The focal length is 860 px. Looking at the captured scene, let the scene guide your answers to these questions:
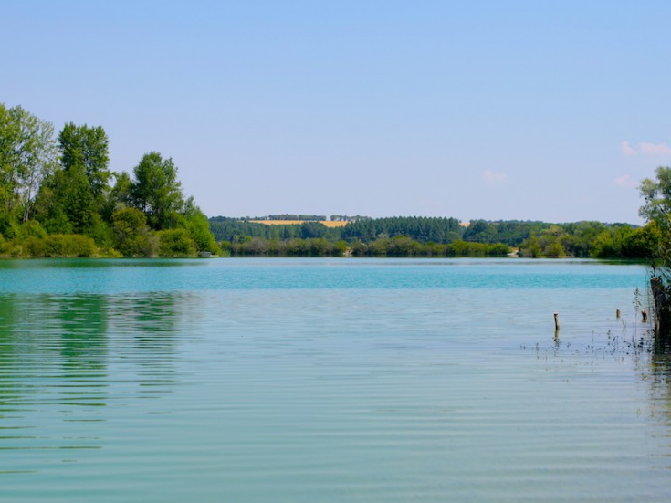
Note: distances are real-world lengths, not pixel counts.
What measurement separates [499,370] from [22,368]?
842 cm

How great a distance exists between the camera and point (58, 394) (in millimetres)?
12438

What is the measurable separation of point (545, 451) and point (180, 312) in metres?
21.7

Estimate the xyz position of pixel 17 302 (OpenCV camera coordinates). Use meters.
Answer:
(-11.89, 1.91, 32.17)

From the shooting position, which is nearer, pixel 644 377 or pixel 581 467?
pixel 581 467

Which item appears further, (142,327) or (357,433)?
(142,327)

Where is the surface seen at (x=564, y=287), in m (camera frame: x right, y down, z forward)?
(12.80, 1.99, 47.77)

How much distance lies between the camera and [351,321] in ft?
84.7

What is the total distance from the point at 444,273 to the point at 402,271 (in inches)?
245

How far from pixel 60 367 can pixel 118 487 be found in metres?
8.28

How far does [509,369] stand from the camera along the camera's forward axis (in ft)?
50.5

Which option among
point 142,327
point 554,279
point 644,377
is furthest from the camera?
point 554,279

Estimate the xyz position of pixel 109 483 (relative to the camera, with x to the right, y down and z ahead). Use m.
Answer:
(-2.03, 2.08, 7.73)

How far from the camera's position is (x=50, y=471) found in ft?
26.7

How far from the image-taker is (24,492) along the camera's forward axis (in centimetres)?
746

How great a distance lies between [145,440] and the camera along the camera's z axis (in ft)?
30.9

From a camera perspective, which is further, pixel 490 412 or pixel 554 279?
pixel 554 279

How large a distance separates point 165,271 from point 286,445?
206ft

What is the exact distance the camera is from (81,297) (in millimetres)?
36630

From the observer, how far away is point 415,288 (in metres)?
47.1

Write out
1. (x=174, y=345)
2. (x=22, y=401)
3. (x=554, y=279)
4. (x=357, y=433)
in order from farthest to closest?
(x=554, y=279)
(x=174, y=345)
(x=22, y=401)
(x=357, y=433)

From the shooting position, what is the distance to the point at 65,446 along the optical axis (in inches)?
360

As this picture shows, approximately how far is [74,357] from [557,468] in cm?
1121
